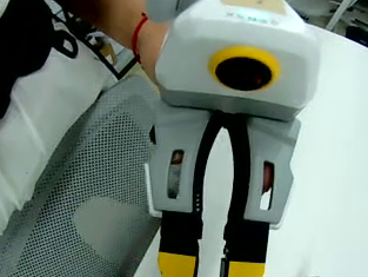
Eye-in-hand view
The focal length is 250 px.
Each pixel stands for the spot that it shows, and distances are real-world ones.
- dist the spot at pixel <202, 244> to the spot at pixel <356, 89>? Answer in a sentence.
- The real-world distance between the spot at pixel <202, 244> and the spot at pixel <356, 89> is approximately 18 in.
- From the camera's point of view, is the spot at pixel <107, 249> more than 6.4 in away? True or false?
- true
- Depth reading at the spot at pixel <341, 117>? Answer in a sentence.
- From the lens, the spot at pixel <341, 117> is about 15 in away.
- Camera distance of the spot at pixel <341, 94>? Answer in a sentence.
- Looking through the camera, the spot at pixel <341, 94> is about 17 in away.
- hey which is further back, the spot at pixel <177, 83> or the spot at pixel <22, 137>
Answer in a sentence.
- In terms of distance to the camera, between the spot at pixel <177, 83> and the spot at pixel <22, 137> the larger belongs to the spot at pixel <22, 137>.
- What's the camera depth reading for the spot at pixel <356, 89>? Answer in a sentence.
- Measured from the camera, the spot at pixel <356, 89> is 17 in away.
